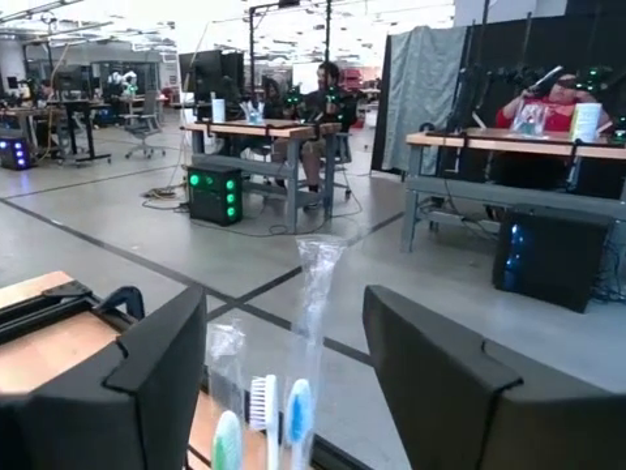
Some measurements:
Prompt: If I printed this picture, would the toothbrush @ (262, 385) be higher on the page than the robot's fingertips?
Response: No.

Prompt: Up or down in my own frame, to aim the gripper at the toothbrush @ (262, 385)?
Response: Down.

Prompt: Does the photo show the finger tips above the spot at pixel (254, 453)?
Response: Yes.

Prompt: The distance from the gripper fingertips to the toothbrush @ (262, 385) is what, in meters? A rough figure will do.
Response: 0.16m.

